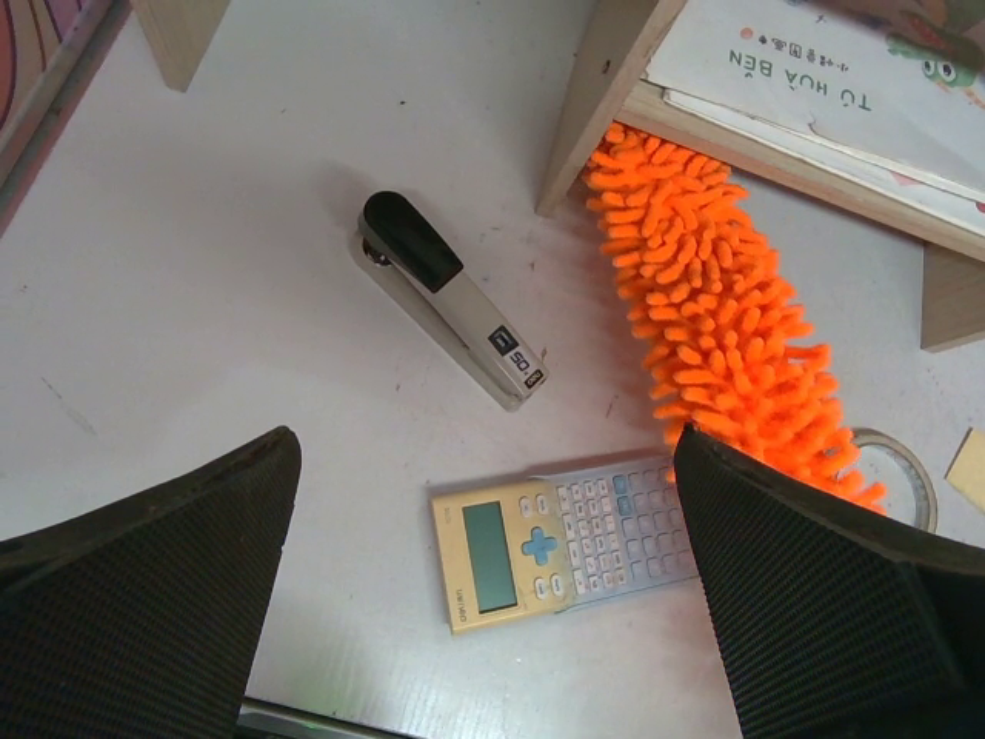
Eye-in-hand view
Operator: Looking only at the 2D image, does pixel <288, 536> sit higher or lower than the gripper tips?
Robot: Lower.
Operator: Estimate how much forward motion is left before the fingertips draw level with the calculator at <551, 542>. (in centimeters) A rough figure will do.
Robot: 7 centimeters.
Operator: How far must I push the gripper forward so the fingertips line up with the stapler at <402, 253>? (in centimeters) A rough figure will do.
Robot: 18 centimeters.
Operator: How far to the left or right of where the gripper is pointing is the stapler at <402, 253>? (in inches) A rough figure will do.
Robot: 2 inches left.
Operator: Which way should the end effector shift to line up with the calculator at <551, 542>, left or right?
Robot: Right.
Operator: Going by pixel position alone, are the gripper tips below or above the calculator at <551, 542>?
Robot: Above.
